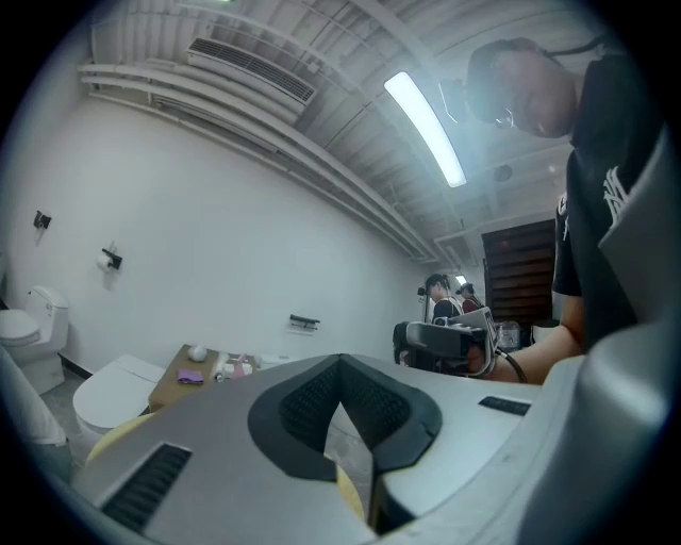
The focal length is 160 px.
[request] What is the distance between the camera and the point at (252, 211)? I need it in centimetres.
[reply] 132.7
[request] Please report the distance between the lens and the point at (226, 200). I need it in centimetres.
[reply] 117.7
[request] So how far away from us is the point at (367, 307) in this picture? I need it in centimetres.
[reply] 209.4
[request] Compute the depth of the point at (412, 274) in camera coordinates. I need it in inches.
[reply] 116.9
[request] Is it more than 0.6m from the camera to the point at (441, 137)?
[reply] yes
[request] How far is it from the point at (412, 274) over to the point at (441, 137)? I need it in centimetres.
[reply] 241.4
